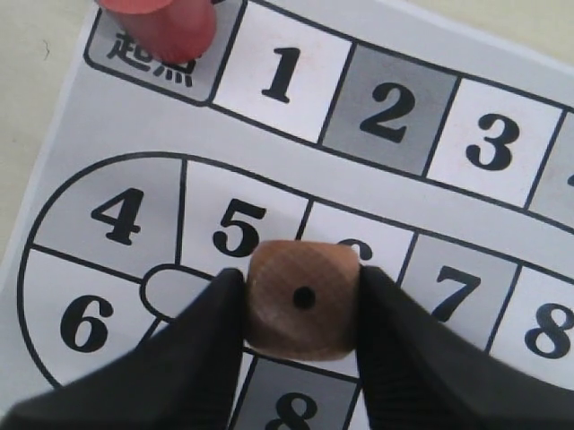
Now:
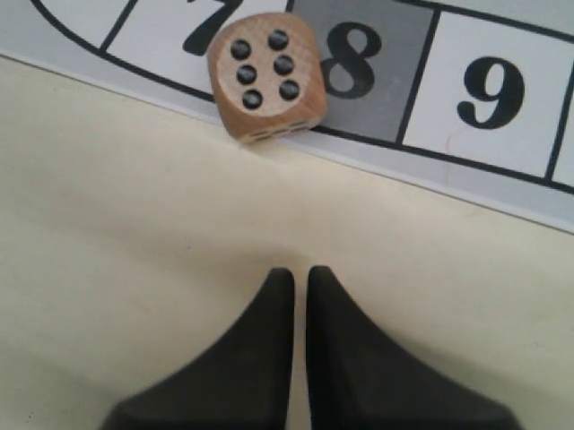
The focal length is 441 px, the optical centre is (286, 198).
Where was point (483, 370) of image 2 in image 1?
out of view
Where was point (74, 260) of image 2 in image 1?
out of view
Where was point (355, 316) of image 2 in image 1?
on the gripper
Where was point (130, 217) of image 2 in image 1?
out of view
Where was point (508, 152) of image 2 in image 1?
out of view
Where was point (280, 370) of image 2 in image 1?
on the gripper
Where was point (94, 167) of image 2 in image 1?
out of view
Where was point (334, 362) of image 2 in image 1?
on the gripper
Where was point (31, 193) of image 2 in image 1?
out of view
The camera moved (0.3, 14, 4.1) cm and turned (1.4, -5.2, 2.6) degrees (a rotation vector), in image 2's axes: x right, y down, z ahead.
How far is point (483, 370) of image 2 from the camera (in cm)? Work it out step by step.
In image 1: out of view, so can't triangulate
Depth by eye ≈ 13.7 cm
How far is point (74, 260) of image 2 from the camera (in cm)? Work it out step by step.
In image 1: out of view, so can't triangulate
Depth by eye ≈ 14.4 cm
